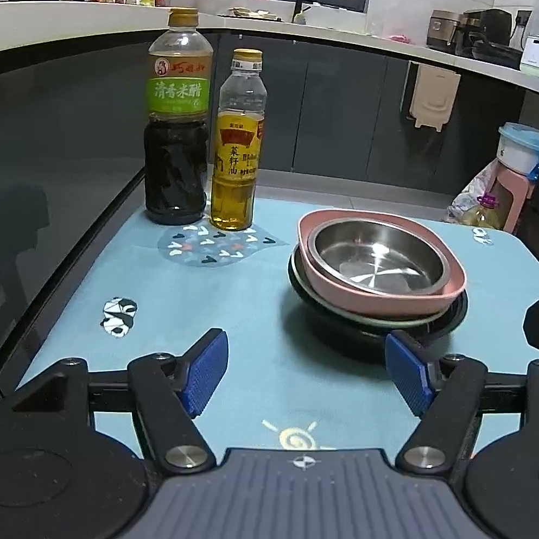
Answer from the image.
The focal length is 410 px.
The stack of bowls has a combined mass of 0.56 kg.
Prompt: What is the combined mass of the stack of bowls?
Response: The combined mass of the stack of bowls is 0.56 kg.

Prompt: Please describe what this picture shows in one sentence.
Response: A black two-fingered gripper with blue pads faces a light blue surface holding two bottles and a stack of bowls, with a kitchen counter in the background.

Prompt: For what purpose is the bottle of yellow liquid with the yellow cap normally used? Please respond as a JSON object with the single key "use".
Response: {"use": "storing and pouring cooking oil"}

Prompt: please estimate depth for the black bowl @ [445, 317]
Response: I'd estimate 32.9 cm.

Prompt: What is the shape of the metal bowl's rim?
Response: Round, like a circle

Prompt: How do the pink square bowl @ [451, 287] and the steel bowl @ [378, 257] compare, which is closer to the camera?
Response: The pink square bowl is closer.

